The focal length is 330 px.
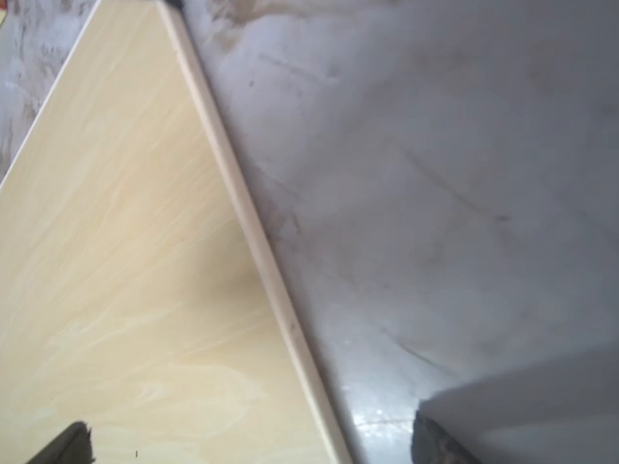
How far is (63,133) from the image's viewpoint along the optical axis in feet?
0.55

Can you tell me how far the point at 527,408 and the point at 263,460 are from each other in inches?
3.65

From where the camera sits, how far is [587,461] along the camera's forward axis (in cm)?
8.5

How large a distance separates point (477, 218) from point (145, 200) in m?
0.13

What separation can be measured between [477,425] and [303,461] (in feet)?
0.20

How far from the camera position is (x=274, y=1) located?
0.11 metres

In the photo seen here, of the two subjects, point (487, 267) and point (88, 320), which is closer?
point (487, 267)

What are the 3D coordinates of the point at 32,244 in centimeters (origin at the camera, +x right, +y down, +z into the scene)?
(-19.4, 0.8, 19.9)

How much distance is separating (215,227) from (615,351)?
0.373 ft

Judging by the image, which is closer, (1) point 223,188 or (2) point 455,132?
(2) point 455,132

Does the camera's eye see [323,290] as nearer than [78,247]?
Yes

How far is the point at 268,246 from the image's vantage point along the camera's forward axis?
0.12 metres

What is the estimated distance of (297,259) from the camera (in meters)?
0.11

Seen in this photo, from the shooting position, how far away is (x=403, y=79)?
0.09 m

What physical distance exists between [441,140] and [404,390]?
2.61 inches

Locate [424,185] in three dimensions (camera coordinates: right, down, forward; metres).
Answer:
(0.029, -0.011, 0.094)

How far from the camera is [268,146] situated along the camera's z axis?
0.370ft

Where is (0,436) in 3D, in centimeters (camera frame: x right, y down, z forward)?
(-32.4, 20.1, 28.2)

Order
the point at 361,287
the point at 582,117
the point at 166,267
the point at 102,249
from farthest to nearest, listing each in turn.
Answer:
1. the point at 102,249
2. the point at 166,267
3. the point at 361,287
4. the point at 582,117

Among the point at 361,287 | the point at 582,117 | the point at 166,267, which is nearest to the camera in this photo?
the point at 582,117

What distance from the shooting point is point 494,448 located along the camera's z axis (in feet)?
0.30

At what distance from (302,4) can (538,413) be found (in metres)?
0.12

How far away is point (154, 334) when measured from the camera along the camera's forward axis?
5.80 inches
